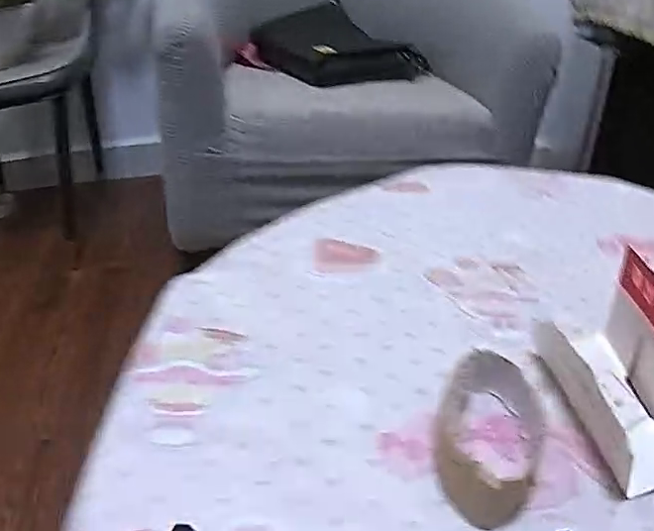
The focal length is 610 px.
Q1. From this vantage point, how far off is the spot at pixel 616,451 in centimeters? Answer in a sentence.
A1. The spot at pixel 616,451 sits about 17.4 cm away.

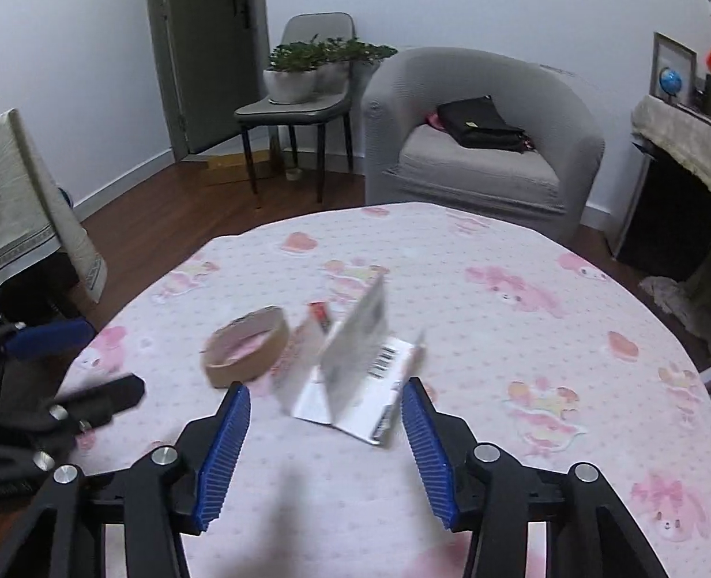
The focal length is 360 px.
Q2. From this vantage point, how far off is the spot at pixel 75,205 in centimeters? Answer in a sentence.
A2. The spot at pixel 75,205 sits about 147.9 cm away.

